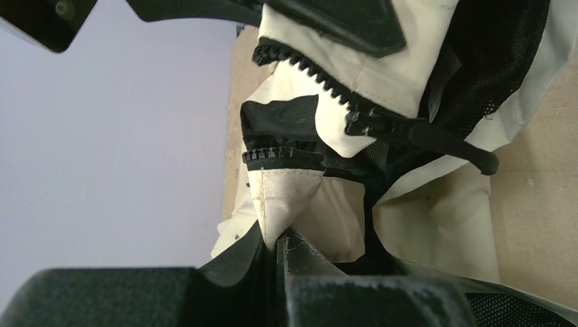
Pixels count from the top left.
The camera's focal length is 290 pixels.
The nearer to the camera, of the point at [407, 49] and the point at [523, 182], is the point at [407, 49].
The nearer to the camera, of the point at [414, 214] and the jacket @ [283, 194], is the jacket @ [283, 194].
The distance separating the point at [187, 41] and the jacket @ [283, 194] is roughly 30.8 in.
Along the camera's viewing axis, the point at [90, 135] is 23.2 in out.
